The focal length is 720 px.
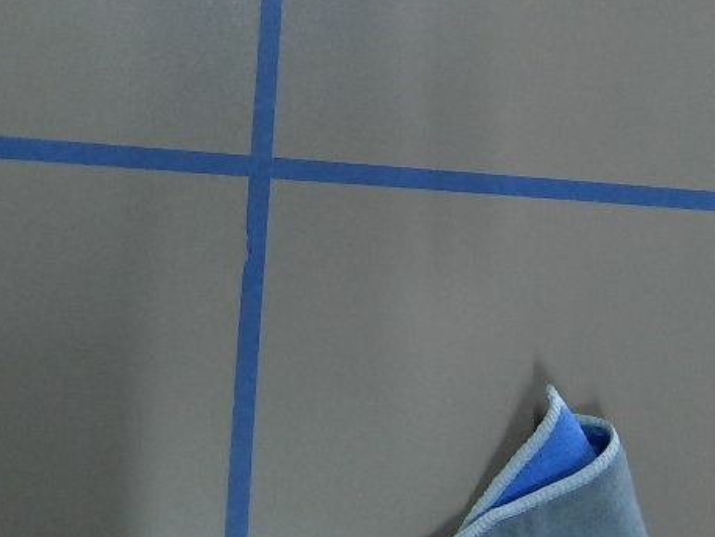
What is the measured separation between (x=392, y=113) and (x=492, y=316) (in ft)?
0.36

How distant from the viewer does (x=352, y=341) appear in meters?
0.34

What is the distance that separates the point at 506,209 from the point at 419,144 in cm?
5.3

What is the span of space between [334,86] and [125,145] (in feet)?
0.33

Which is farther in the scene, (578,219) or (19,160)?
(578,219)

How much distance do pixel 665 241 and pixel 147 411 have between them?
263 mm

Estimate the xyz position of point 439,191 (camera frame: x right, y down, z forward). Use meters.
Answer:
(0.039, -0.037, 0.347)

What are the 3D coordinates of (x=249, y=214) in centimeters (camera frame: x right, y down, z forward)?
(-5.0, -2.5, 33.2)

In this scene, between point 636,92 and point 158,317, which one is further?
point 636,92

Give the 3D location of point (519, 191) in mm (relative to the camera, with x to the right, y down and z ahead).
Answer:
(79, -38, 353)

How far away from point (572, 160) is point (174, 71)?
19.7 centimetres

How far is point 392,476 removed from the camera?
33.9 centimetres

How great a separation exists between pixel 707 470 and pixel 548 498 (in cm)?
9.3

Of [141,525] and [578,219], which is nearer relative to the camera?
[141,525]

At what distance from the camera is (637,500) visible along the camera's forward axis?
36.0 centimetres

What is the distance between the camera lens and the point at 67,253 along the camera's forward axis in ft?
1.04

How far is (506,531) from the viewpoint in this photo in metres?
0.34

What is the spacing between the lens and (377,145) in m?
0.34

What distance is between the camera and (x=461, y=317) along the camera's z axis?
1.138 feet

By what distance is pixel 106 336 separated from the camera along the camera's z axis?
12.60 inches

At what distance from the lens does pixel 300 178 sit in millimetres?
337
